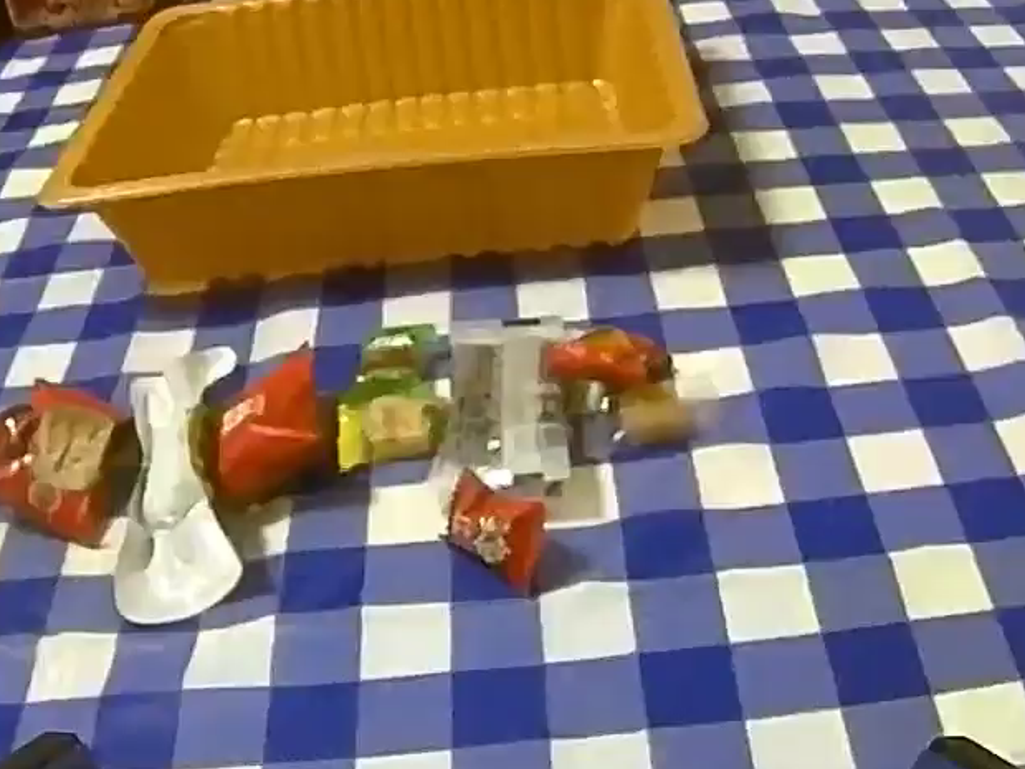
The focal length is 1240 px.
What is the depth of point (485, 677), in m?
0.36
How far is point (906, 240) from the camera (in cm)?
50.4
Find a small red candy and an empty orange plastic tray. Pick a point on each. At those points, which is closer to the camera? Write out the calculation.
Small red candy: at (496, 531), depth ≈ 37.7 cm
Empty orange plastic tray: at (394, 209), depth ≈ 49.8 cm
Comparison: 37.7 < 49.8
Answer: small red candy
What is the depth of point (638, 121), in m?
0.55
